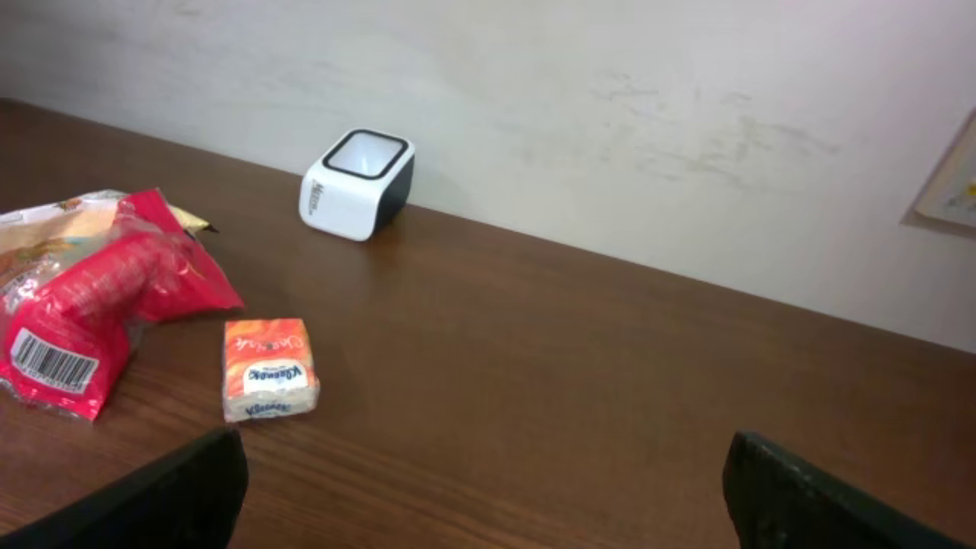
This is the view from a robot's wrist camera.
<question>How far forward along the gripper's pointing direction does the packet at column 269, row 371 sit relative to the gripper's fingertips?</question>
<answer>Approx. 0.178 m.</answer>
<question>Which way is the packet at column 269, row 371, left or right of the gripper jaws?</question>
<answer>Left, as far as I can tell.</answer>
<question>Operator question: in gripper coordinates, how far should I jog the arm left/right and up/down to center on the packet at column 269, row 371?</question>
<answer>Shift 0.133 m to the left and 0.110 m down.</answer>
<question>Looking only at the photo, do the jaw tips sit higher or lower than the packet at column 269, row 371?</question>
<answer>The jaw tips are lower in the photo.</answer>
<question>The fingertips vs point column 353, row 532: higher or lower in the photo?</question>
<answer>In the photo, the fingertips appear higher than point column 353, row 532.</answer>
